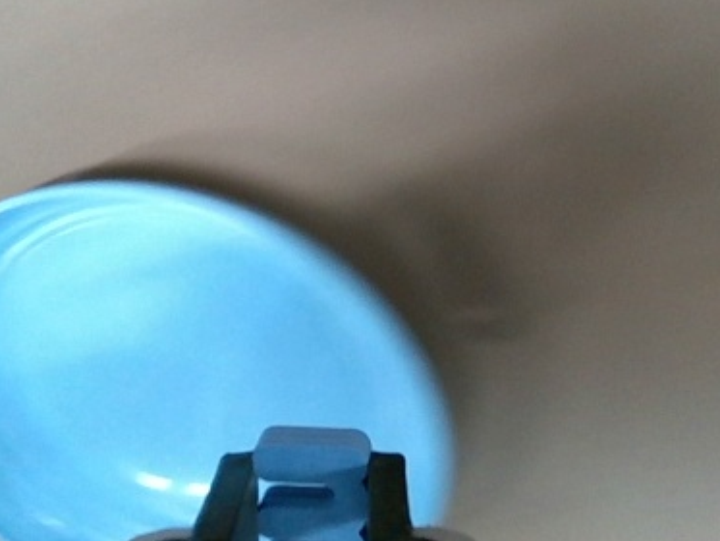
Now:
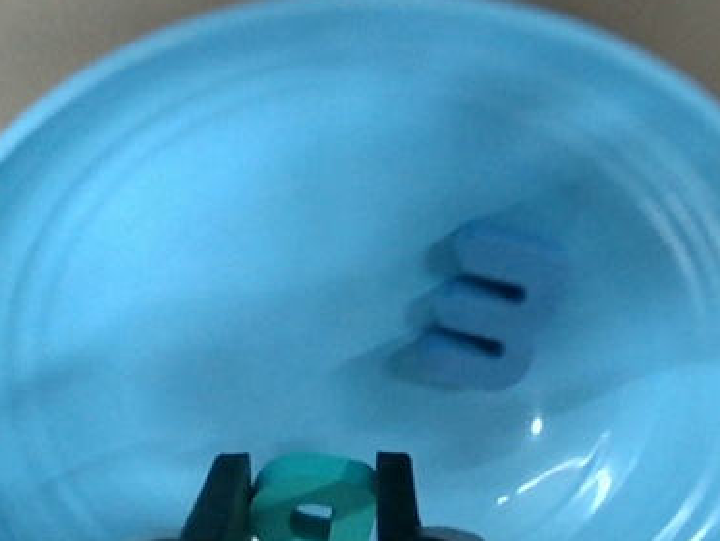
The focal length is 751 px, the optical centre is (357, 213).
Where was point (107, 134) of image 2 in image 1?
[8, 235]
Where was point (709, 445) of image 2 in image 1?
hidden
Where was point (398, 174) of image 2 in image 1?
[182, 272]
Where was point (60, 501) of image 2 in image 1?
out of view
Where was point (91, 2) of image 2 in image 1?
[9, 153]
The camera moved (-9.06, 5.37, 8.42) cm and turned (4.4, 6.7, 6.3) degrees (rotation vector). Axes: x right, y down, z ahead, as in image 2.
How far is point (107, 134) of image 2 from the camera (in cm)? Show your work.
In image 1: (8, 235)
Lens distortion: small
With the camera's turn undone = (8, 235) rotated by (-4.4, -6.7, -6.3) degrees = (-100, 342)
Shift in y = 342 - 134 = 208 px
Pixels from centre = 342 - 213 = 129 px
Depth = (focal length * move down - pixels from centre * move ahead) / shift = (751 * 5.37 - 129 * 8.42) / 208 = (4032.87 - 1086.18) / 208 = 2946.69 / 208 = 14.2 cm
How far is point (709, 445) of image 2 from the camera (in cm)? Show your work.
In image 1: hidden, so can't triangulate
Estimated depth: about 17.0 cm
